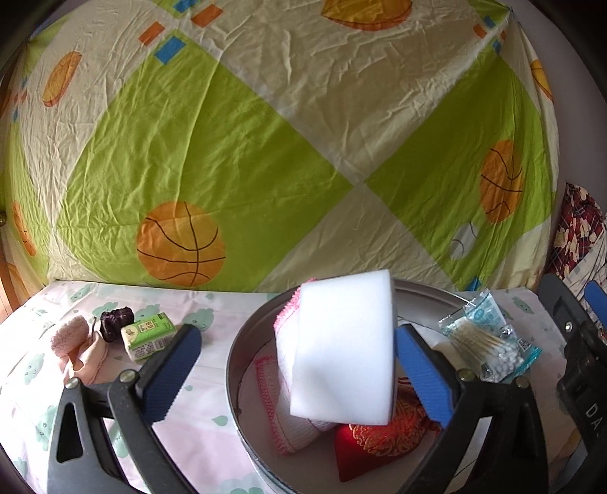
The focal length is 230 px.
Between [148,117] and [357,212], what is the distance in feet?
1.045

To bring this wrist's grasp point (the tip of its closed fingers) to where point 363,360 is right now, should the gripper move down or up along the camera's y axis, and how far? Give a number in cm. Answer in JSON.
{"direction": "down", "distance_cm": 1.8}

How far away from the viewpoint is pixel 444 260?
0.343 m

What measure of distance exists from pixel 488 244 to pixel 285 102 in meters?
0.421

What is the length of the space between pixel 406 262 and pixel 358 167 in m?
0.176

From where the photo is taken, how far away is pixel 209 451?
129 millimetres

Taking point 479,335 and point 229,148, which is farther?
point 229,148

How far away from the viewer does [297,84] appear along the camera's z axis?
219 millimetres

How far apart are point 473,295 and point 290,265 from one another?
1.146 ft

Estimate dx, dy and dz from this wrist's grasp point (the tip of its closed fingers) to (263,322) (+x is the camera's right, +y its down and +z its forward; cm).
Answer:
(-3.3, 2.7, 9.2)

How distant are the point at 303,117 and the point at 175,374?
27.3cm

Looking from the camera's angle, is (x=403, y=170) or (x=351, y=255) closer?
(x=403, y=170)

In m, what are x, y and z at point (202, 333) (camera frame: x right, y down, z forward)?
(-0.121, 0.095, 0.270)

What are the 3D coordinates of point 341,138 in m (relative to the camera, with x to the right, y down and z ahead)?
(0.055, -0.148, 0.253)

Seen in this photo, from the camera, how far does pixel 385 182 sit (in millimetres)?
290

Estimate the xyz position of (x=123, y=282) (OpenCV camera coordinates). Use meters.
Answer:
(-0.323, 0.041, 0.344)

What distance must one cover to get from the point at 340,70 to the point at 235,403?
351 millimetres

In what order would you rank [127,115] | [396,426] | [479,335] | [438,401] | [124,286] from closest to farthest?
[438,401], [396,426], [479,335], [127,115], [124,286]

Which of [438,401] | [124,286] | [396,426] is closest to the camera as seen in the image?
[438,401]

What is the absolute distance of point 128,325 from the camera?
22.7cm

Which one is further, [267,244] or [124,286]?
[124,286]

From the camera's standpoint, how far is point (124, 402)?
0.047 metres

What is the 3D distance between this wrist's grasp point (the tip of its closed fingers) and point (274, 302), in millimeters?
102

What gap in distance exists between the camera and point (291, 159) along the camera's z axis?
0.851 ft

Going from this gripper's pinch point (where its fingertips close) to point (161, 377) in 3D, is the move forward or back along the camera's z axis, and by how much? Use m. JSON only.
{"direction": "back", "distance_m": 0.064}

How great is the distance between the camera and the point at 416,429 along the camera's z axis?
0.380 ft

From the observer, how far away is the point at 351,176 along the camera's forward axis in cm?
27.7
